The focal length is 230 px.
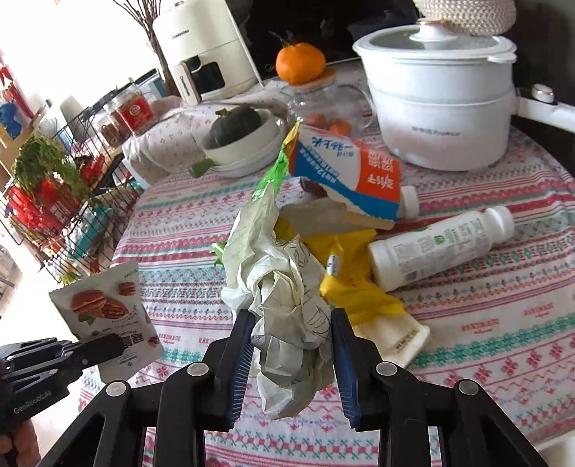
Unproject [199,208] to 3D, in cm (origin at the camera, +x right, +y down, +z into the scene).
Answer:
(-16.3, -4.7, 47.0)

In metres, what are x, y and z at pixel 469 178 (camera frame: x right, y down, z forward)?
(0.250, -0.078, 0.297)

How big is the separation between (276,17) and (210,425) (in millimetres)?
540

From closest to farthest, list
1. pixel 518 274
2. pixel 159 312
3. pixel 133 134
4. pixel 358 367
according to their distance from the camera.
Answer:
pixel 358 367 → pixel 518 274 → pixel 159 312 → pixel 133 134

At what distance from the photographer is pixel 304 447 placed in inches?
6.83

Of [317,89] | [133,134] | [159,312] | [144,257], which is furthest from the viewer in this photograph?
[133,134]

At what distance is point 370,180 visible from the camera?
10.55 inches

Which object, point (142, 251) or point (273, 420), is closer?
point (273, 420)

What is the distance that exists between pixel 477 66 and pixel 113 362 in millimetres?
424

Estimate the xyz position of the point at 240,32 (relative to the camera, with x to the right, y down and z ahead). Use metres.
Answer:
(-0.089, -0.379, 0.388)

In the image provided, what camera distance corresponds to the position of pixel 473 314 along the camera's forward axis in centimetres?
19.8

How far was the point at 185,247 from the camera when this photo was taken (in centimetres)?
40.7

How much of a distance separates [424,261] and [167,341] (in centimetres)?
31.2

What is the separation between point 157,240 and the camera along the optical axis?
45.2 centimetres

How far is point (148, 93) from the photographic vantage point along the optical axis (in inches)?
26.02

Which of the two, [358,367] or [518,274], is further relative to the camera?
[518,274]

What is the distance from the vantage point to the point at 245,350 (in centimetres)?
9.1

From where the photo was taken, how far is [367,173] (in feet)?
0.88

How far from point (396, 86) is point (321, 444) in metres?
0.38

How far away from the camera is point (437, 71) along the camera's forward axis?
20.9 cm

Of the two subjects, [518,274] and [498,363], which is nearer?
[498,363]

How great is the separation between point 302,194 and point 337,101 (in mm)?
170

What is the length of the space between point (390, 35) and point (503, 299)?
377mm
